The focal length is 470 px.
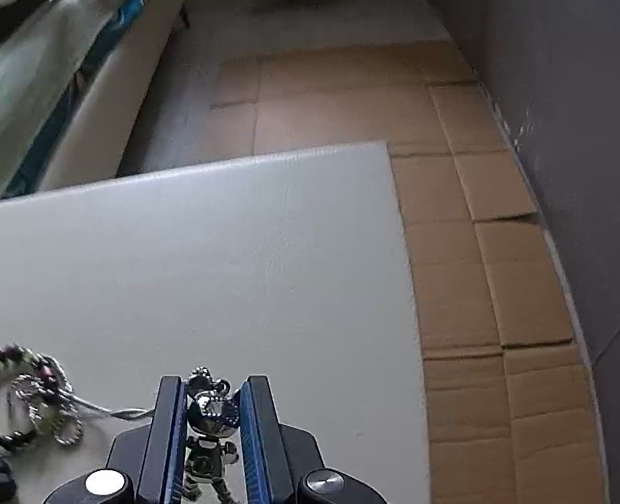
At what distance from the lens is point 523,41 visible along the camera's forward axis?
0.749 m

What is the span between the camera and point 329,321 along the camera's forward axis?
213mm

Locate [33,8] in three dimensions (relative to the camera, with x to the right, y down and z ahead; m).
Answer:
(-0.462, -0.446, 0.651)

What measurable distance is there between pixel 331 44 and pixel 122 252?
118.2 centimetres

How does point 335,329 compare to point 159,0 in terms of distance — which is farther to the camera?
point 159,0

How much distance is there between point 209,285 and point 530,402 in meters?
0.544

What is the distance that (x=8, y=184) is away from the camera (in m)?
0.520

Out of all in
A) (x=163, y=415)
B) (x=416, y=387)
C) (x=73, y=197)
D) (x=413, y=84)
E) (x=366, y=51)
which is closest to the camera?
(x=163, y=415)

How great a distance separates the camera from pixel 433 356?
25.93 inches

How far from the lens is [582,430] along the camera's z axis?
550 millimetres

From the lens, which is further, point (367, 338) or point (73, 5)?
point (73, 5)

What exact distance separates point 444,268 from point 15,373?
656mm

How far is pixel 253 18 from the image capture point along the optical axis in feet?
4.774

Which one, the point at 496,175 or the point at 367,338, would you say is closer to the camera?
the point at 367,338

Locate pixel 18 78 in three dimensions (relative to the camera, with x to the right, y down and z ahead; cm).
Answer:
(-39.9, -25.6, 54.4)

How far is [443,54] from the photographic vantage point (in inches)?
46.05

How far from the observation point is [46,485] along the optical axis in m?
0.173

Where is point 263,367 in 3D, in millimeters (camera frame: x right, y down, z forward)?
(-20, 50, 203)

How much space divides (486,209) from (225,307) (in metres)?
0.698

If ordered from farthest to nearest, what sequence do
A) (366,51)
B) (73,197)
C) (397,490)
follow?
1. (366,51)
2. (73,197)
3. (397,490)

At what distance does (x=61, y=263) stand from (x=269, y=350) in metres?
0.148

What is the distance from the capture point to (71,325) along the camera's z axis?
0.756 feet

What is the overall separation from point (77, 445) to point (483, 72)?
1.119 meters
